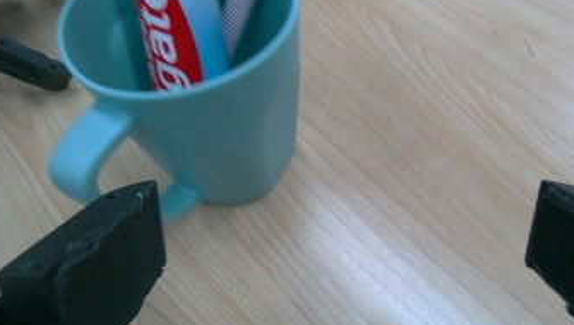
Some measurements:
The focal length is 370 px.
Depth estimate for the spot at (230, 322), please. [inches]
6.9
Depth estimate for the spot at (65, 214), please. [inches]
8.4
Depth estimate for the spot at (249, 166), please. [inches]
6.9
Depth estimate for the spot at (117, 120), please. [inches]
4.9
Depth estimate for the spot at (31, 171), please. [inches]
9.1
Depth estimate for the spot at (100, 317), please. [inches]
2.6
